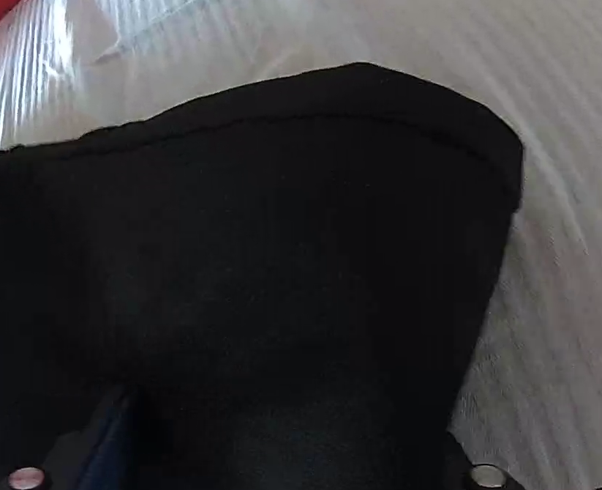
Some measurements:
Question: depth check: point (28, 327) vs point (283, 36), which is farther
Answer in a sentence.
Answer: That would be point (283, 36).

Question: Compared with point (598, 313), is point (99, 72) closer to the camera?
Answer: Nope

Question: What depth would a depth sensor at the camera report for point (290, 463)? [cm] Tell me briefly.
Answer: Somewhere near 8.8 centimetres.

